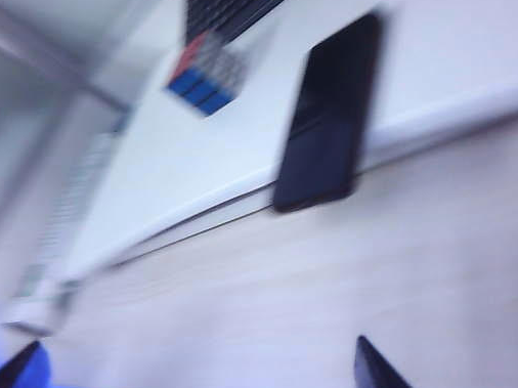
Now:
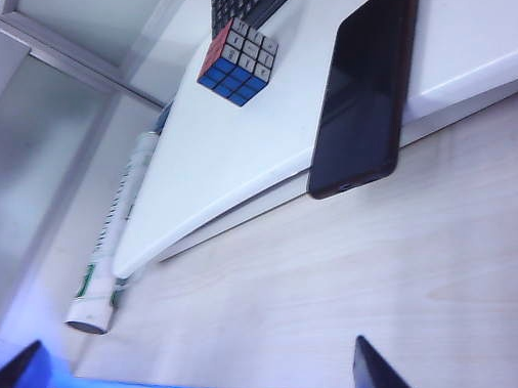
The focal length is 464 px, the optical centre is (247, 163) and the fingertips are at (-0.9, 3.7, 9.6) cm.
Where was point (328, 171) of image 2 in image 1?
[289, 188]
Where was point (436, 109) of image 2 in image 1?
[395, 140]
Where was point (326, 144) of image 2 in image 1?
[289, 162]
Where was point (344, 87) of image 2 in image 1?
[312, 106]
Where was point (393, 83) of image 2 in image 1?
[358, 111]
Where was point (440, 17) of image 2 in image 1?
[406, 51]
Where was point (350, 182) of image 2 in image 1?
[310, 201]
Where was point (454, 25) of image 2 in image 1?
[417, 62]
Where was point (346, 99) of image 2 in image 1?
[312, 118]
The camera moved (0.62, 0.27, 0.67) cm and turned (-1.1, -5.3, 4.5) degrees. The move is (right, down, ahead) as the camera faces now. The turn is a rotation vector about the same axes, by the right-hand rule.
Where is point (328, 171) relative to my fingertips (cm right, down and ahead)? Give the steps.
Match in image 1: (289, 188)
Lens distortion: small
With the camera's turn undone = (289, 188) rotated by (1.1, 5.3, -4.5) degrees = (334, 174)
Parallax in x = 334 - 328 = 6 px, too small to triangulate
Depth ~ 29.0 cm
Right of the camera = (x - centre x) * depth / focal length = (328 - 247) * 29.0 / 464 = 5.1 cm
Down from the camera = (y - centre y) * depth / focal length = (171 - 163) * 29.0 / 464 = 0.5 cm
Offset = (right, down, depth) - fingertips = (5.1, 0.5, 29.0) - (-0.9, 3.7, 9.6) = (6.0, -3.2, 19.4) cm
Between the fingers? no
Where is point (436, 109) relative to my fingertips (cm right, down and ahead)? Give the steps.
Match in image 1: (395, 140)
Lens distortion: small
With the camera's turn undone = (395, 140) rotated by (1.1, 5.3, -4.5) degrees = (441, 116)
Parallax in y = 116 - 109 = 7 px, too small to triangulate
Depth ~ 25.9 cm
Right of the camera = (x - centre x) * depth / focal length = (436 - 247) * 25.9 / 464 = 10.5 cm
Down from the camera = (y - centre y) * depth / focal length = (109 - 163) * 25.9 / 464 = -3.0 cm
Offset = (right, down, depth) - fingertips = (10.5, -3.0, 25.9) - (-0.9, 3.7, 9.6) = (11.4, -6.7, 16.3) cm
Between the fingers? no
